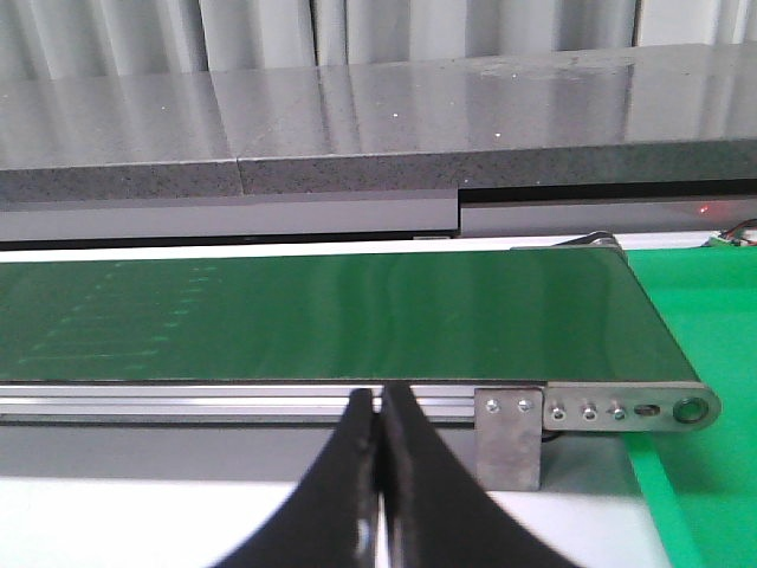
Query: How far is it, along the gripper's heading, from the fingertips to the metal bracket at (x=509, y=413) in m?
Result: 0.155 metres
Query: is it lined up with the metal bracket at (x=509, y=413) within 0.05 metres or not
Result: no
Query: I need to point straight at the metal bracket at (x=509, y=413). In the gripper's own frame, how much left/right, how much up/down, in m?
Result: right by 0.064 metres and down by 0.101 metres
